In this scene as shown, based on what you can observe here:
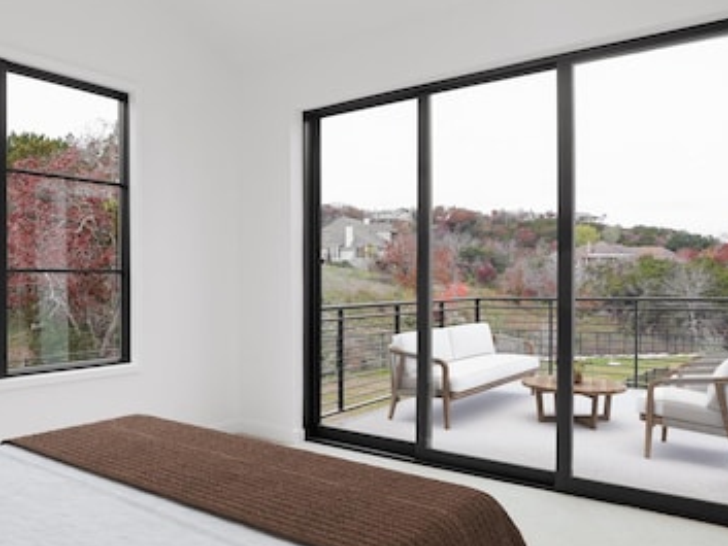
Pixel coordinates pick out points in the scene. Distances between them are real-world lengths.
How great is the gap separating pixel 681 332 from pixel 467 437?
1.33 m

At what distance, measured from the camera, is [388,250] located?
4.40 m

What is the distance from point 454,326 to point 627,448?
1.10 metres

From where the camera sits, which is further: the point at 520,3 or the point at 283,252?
the point at 283,252

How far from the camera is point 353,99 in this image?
445 cm

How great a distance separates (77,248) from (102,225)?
0.23 metres

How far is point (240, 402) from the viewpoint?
4898 millimetres

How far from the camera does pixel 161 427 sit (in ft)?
8.11

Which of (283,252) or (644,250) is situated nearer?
(644,250)

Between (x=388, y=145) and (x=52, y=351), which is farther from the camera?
(x=388, y=145)

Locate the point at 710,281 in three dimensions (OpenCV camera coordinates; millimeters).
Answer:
(1607, 42, 3464)

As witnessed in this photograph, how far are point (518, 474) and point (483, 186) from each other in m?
1.65

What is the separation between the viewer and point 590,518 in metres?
3.35

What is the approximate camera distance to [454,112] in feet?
13.7

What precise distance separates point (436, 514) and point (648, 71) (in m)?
2.81

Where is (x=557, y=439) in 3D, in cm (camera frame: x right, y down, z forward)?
(99, 88, 371)

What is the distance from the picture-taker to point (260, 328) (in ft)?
15.6

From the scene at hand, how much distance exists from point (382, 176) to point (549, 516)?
224 cm

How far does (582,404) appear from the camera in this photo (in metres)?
3.80

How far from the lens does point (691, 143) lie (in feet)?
11.6

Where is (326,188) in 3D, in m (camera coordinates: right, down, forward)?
(-0.28, -0.59, 4.70)
